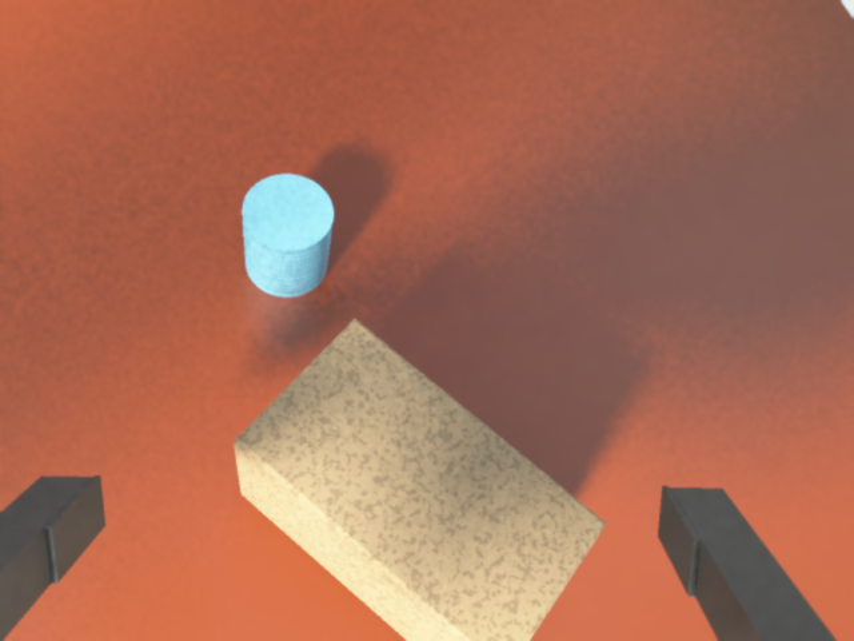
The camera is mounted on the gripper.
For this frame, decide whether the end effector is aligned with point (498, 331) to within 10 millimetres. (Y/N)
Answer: N
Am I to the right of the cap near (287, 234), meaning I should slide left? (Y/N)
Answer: Y
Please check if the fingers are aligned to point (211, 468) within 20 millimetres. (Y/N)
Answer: N
